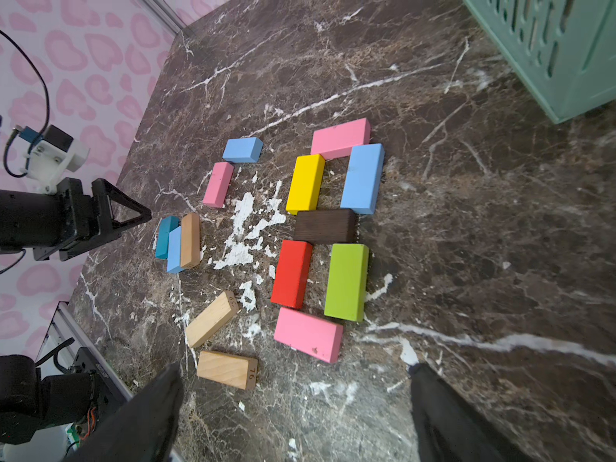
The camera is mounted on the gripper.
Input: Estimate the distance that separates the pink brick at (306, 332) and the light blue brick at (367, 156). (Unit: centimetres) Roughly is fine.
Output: 16
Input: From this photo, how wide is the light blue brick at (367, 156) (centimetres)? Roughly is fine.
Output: 3
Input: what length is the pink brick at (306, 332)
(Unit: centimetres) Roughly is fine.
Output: 6
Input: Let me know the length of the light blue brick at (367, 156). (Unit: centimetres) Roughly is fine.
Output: 6
